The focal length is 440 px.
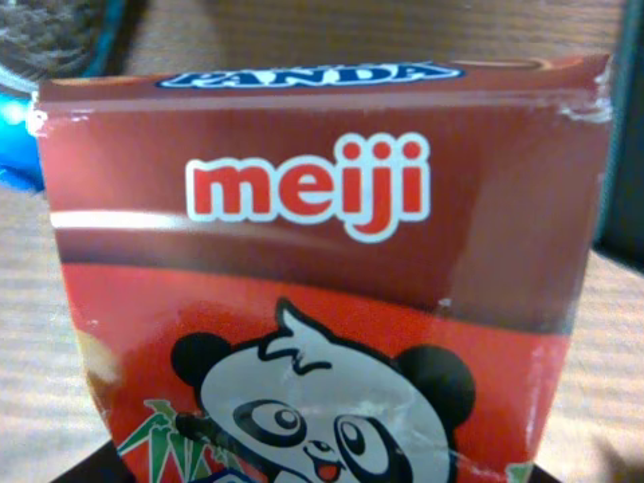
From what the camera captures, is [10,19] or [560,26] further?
[560,26]

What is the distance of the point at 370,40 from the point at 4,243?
120 millimetres

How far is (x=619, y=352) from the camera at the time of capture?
142mm

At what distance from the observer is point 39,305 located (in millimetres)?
131

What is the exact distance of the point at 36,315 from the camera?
0.432 ft

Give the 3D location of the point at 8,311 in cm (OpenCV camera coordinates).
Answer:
(-9.7, 2.2, 13.1)

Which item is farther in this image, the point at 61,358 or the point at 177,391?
the point at 61,358

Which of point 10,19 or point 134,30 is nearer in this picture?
point 10,19

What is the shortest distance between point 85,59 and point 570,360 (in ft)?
0.524

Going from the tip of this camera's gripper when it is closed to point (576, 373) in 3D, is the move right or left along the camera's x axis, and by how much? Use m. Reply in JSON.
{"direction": "right", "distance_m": 0.087}

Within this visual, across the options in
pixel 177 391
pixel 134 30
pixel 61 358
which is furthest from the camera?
pixel 61 358

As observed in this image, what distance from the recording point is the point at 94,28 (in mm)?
87

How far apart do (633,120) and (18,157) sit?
0.147m

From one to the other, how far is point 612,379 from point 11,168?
0.184 meters

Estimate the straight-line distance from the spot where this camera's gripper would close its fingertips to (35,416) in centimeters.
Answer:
10.6

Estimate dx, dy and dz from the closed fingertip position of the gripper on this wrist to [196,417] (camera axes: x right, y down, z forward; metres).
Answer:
(-0.012, -0.011, -0.040)

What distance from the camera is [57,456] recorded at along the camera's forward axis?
0.147 metres

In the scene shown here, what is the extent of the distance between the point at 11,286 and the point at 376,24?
130mm

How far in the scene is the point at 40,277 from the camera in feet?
0.421

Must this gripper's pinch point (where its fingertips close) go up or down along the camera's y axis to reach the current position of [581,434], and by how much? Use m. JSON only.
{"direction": "down", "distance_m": 0.032}

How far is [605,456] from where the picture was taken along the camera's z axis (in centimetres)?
15.4

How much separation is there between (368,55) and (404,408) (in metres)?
0.093

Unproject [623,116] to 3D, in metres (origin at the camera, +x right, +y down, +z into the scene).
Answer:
(0.079, -0.033, 0.116)

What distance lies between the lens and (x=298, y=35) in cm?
11.3

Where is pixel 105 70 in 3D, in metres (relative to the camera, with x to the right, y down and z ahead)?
(-0.057, -0.045, 0.113)

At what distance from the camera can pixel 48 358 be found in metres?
0.136

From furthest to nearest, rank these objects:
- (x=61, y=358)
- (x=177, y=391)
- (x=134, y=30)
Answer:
(x=61, y=358), (x=134, y=30), (x=177, y=391)
